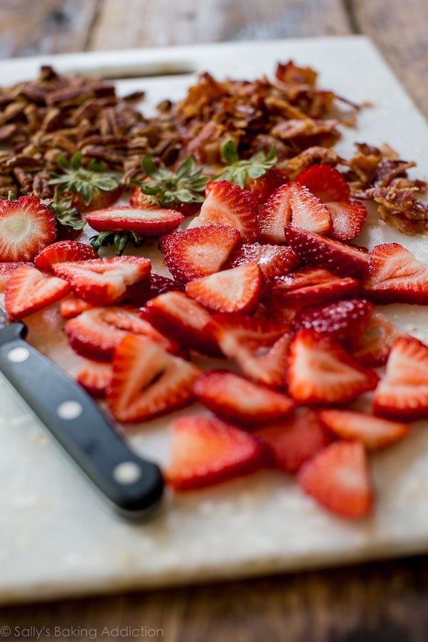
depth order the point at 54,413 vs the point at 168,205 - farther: the point at 168,205
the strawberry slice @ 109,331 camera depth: 36 centimetres
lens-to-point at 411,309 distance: 38 centimetres
